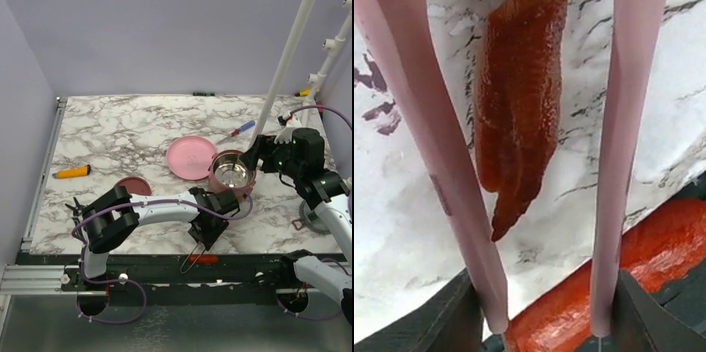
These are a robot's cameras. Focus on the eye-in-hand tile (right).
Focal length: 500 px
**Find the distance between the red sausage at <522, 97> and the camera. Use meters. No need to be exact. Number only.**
0.11

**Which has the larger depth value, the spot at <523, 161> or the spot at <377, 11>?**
spot at <523, 161>

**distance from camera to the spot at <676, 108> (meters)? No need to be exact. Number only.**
0.14

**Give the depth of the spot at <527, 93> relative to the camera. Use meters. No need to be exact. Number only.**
0.11

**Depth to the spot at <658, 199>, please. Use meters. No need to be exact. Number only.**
0.16

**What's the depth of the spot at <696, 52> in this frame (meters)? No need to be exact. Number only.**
0.13

